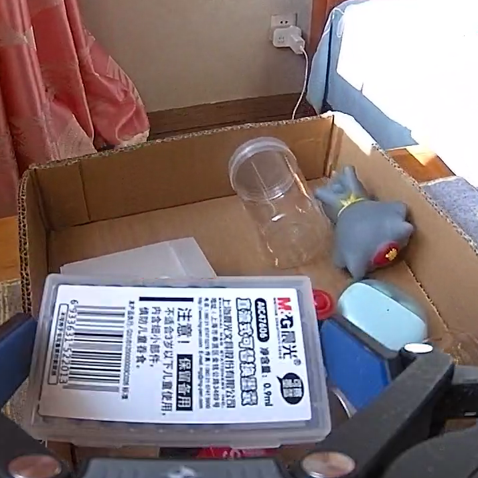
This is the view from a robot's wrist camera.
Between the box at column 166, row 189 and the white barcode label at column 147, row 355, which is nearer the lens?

The white barcode label

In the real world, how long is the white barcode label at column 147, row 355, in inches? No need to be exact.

Approx. 3 in

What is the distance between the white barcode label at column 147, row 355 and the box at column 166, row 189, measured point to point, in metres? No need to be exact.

Approx. 0.25 m

